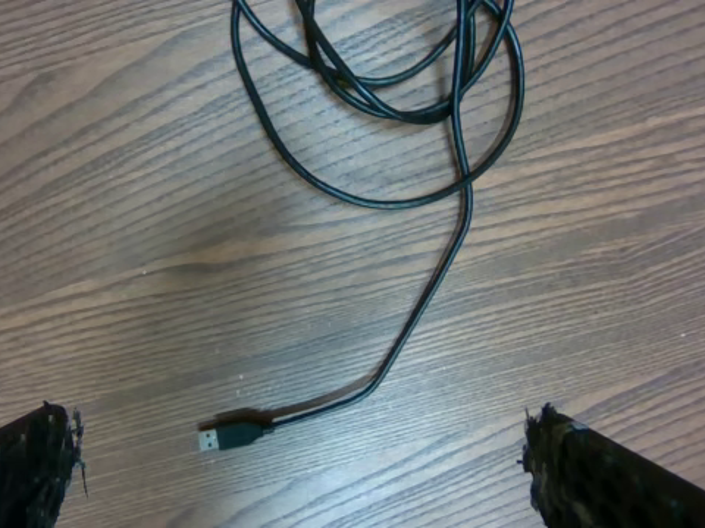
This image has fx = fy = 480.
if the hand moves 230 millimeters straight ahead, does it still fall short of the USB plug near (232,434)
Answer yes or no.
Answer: No
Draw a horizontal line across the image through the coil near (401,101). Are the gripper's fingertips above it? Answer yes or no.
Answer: No
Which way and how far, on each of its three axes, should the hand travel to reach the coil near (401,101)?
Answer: 54 millimeters right / 36 millimeters up / 218 millimeters forward
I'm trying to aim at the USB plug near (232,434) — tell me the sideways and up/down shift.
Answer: 47 millimeters left / 155 millimeters down
